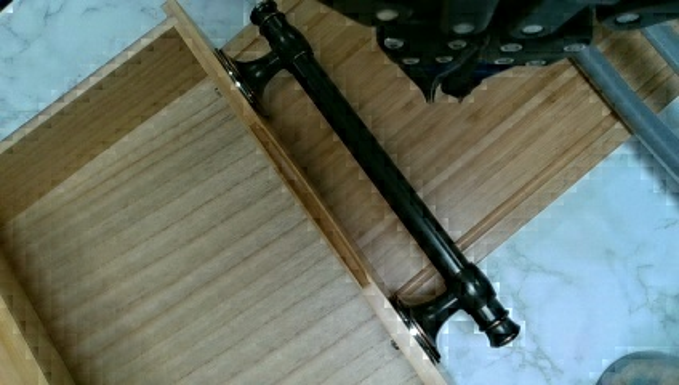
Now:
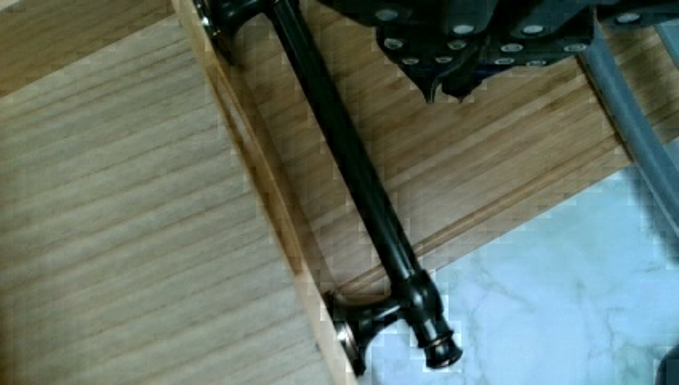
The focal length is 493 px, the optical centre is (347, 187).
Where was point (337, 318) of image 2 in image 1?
[404, 317]
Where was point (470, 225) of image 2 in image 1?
[499, 216]
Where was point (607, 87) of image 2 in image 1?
[596, 72]
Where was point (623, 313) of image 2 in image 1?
[652, 268]
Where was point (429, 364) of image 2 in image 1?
[493, 344]
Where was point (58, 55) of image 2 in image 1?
[107, 136]
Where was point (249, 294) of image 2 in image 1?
[315, 315]
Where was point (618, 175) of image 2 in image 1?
[622, 149]
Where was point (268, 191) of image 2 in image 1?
[320, 219]
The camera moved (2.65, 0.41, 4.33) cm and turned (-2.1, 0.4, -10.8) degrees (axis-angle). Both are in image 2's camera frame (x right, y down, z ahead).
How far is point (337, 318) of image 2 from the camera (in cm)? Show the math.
Same point in image 1: (404, 317)
Lens distortion: small
Corrected for the turn = (404, 317) rotated by (2.1, -0.4, 10.8) degrees = (377, 306)
Shift in x = 377 - 337 = 40 px
Pixels from centre = 377 - 347 = 30 px
Depth = (focal length * move right - pixels from centre * move ahead) / shift = (493 * 2.65 - 30 * 4.33) / 40 = (1306.45 - 129.9) / 40 = 1176.55 / 40 = 29.4 cm
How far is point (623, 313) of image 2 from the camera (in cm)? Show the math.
Same point in image 1: (652, 268)
Lens distortion: small
Corrected for the turn = (652, 268) rotated by (2.1, -0.4, 10.8) degrees = (626, 304)
Shift in y = 304 - 313 = -9 px, too small to triangulate
Estimated depth: about 36.7 cm
